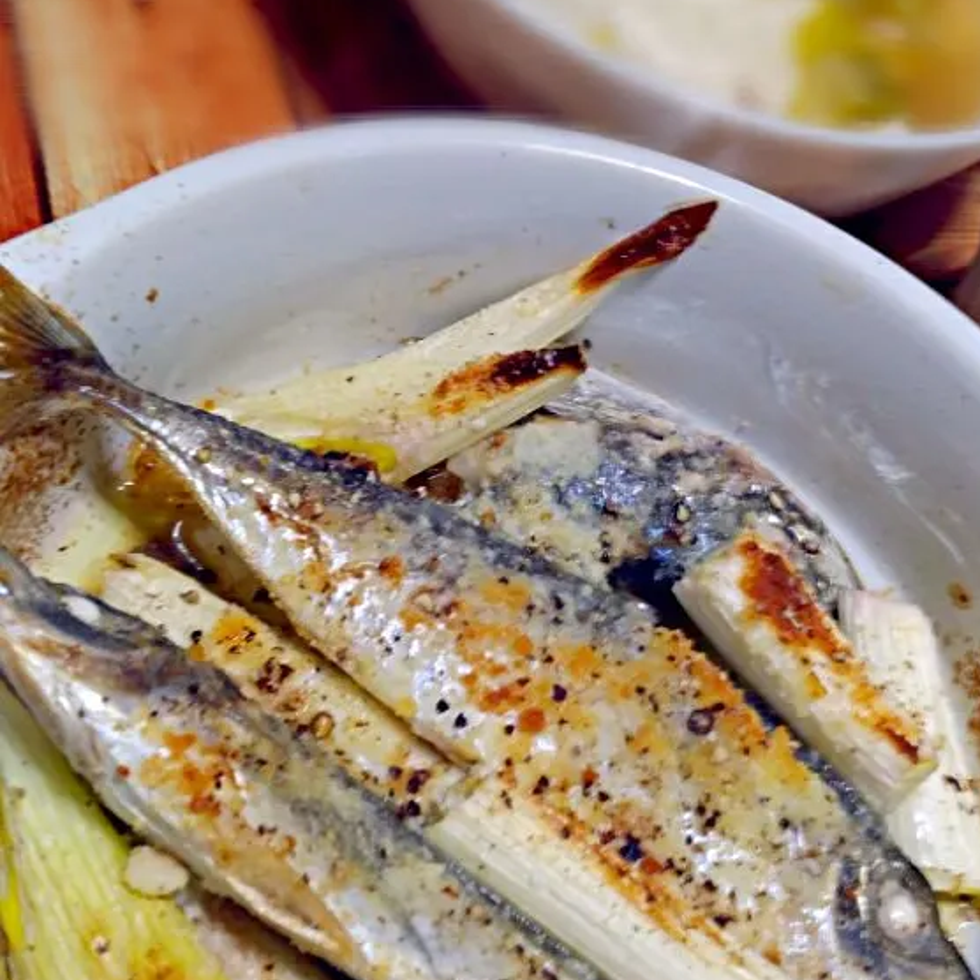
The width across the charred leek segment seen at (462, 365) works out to 2.3 cm.
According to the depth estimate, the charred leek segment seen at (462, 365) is 41.2 cm from the camera.
